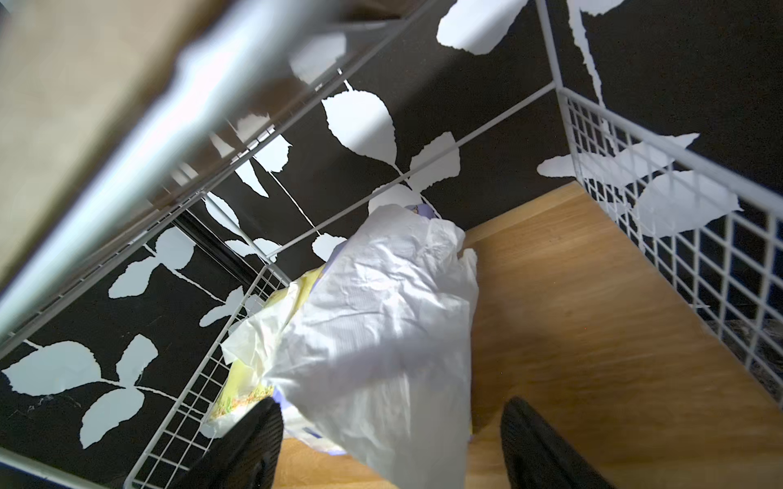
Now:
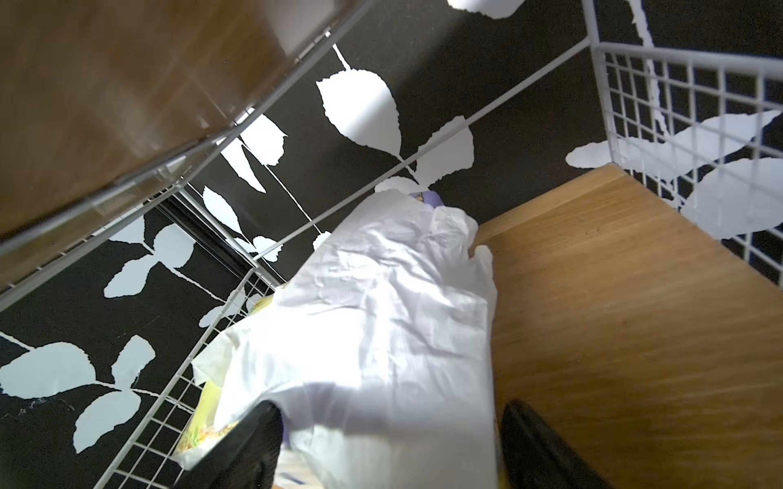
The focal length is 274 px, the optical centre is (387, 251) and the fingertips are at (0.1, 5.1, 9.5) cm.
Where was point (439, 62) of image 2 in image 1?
[431, 88]
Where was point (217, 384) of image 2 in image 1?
[246, 363]
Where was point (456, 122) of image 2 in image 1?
[447, 141]
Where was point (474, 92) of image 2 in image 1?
[461, 114]
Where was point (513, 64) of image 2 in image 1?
[493, 93]
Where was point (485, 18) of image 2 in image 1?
[468, 54]
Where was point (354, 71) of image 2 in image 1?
[356, 92]
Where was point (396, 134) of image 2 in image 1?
[392, 146]
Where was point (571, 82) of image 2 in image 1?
[542, 113]
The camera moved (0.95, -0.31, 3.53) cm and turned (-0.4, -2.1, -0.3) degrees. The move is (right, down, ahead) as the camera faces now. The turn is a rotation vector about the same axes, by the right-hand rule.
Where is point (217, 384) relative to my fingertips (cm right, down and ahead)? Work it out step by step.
Same point in image 1: (246, 363)
Lens distortion: small
Corrected for the turn = (246, 363) rotated by (0.4, 2.1, 0.3) degrees = (258, 358)
Shift in x = 258 - 217 = 41 px
Pixels from centre = 258 - 387 = -129 px
Depth = (focal length × move right - pixels from centre × move ahead) / shift = (274 × 0.95 - (-129) × 3.53) / 41 = (260.3 - (-455.37)) / 41 = 715.67 / 41 = 17.5 cm
Right of the camera ≈ -10.9 cm
Down from the camera ≈ 7.9 cm
From the fingertips = (right, down, depth) - fingertips = (-10.9, 7.9, 17.5) - (0.1, 5.1, 9.5) = (-11.0, 2.8, 8.0) cm
Would closing now pinch that exact spot? no
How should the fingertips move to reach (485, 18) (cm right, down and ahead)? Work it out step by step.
Same point in image 1: (468, 54)
Lens distortion: small
Corrected for the turn = (468, 54) rotated by (0.4, 2.1, 0.3) degrees = (481, 49)
Shift in y = 49 - 18 = 31 px
Pixels from centre = 49 - 251 = -202 px
Depth = (focal length × move down - pixels from centre × move ahead) / shift = (274 × (-0.31) - (-202) × 3.53) / 31 = (-84.94 - (-713.06)) / 31 = 628.12 / 31 = 20.3 cm
Right of the camera ≈ 7.2 cm
Down from the camera ≈ -16.1 cm
From the fingertips = (right, down, depth) - fingertips = (7.2, -16.1, 20.3) - (0.1, 5.1, 9.5) = (7.1, -21.2, 10.8) cm
Would closing now pinch that exact spot? no
